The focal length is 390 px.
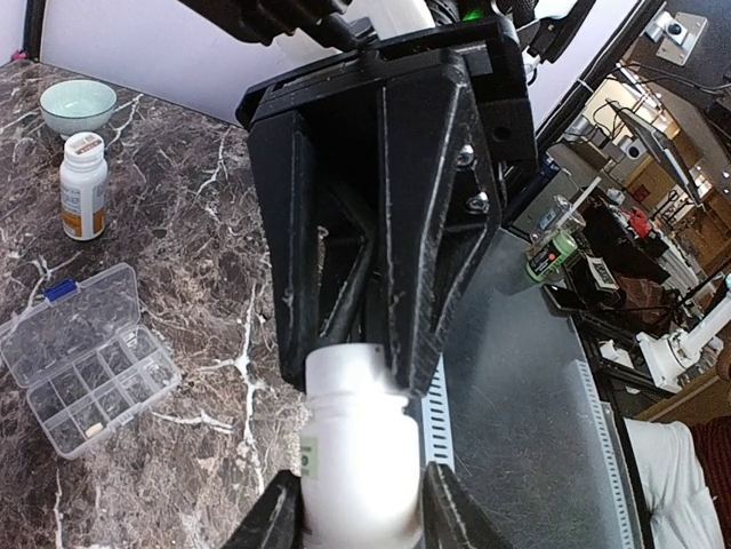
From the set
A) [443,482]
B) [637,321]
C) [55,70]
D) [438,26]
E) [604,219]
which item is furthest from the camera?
[604,219]

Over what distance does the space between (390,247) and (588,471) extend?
59.4 cm

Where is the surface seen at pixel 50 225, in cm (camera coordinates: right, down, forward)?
(-33.1, -5.4, 33.3)

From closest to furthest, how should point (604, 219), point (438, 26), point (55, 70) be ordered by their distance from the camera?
point (438, 26)
point (55, 70)
point (604, 219)

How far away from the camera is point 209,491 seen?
0.27 metres

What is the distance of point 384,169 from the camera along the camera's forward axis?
3.61 inches

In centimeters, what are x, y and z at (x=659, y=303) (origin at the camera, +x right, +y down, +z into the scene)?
(296.4, 27.0, 303.5)

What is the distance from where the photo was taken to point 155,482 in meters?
0.25

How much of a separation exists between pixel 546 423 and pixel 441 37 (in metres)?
0.54

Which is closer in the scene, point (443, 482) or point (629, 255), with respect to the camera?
point (443, 482)

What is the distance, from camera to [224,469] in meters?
0.28

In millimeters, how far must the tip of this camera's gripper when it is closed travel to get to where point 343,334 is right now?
41

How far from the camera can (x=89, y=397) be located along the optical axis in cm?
26.1

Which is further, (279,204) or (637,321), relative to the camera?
(637,321)

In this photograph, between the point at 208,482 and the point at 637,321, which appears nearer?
the point at 208,482

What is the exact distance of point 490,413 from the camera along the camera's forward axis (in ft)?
1.50

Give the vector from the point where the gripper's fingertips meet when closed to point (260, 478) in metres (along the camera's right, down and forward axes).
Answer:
(-0.082, 0.115, 0.200)

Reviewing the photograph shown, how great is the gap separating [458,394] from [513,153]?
38.6 centimetres

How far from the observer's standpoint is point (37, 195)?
34.3 centimetres

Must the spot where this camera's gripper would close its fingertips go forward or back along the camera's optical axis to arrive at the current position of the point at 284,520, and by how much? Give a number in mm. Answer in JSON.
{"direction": "back", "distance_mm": 21}

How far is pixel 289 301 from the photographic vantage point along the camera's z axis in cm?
9.9

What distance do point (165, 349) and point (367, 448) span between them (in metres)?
0.30

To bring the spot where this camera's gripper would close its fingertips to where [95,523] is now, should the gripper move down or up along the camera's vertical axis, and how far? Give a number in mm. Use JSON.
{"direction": "down", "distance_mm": 128}

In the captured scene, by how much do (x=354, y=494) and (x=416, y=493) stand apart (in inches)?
0.61

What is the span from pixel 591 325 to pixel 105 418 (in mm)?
832

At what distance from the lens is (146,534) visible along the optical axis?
0.22m

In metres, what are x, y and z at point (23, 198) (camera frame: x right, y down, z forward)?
(-0.382, -0.089, 0.330)
